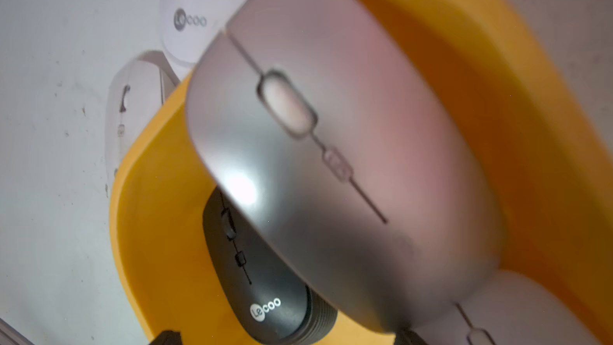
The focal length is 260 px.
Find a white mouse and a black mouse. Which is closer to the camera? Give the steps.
White mouse: pixel (140, 89), depth ≈ 16.6 cm
Black mouse: pixel (282, 314), depth ≈ 13.8 cm
Comparison: 13.8 < 16.6
Answer: black mouse
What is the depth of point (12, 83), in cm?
26.0
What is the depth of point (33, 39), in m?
0.233
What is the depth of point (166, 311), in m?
0.138
